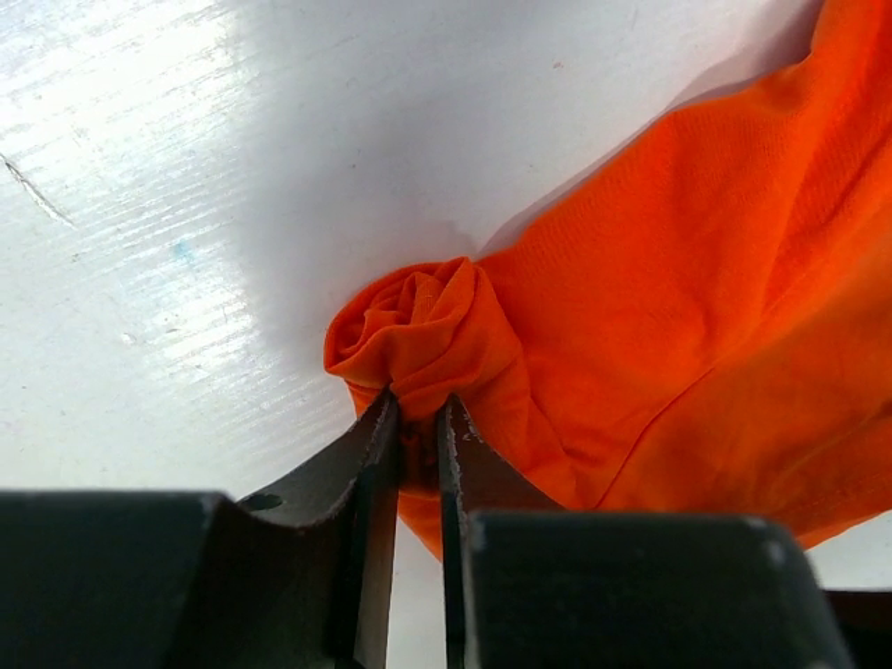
What side-to-side motion aligns the claw with the orange t-shirt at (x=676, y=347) (inches)? Round it. Positive means right.

+3

If the end effector travels 0.4 in straight along where it's pointed, does it stop short of the orange t-shirt? Write 1 for yes and 0 for no.

1

